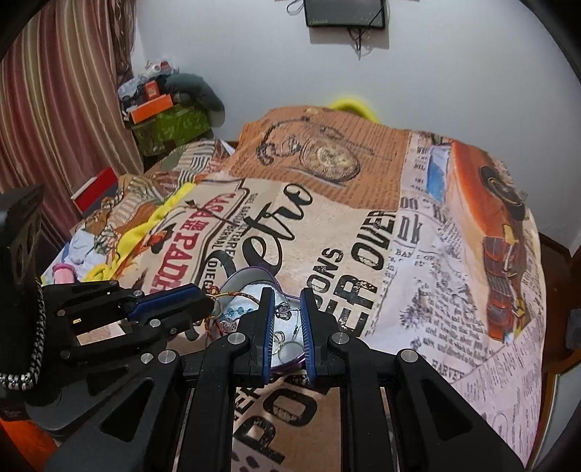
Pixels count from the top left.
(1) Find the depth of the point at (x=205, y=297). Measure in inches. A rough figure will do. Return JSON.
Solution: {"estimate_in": 6}
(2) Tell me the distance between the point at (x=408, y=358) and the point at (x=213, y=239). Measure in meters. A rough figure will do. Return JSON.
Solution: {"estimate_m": 0.25}
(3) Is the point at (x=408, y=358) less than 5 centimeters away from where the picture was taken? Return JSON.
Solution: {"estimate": false}
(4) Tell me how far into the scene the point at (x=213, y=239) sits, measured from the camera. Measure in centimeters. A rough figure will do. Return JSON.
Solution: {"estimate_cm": 27}
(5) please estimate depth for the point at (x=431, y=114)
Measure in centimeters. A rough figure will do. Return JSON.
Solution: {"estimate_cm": 85}
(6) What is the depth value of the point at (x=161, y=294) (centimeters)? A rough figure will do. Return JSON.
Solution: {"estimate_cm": 14}
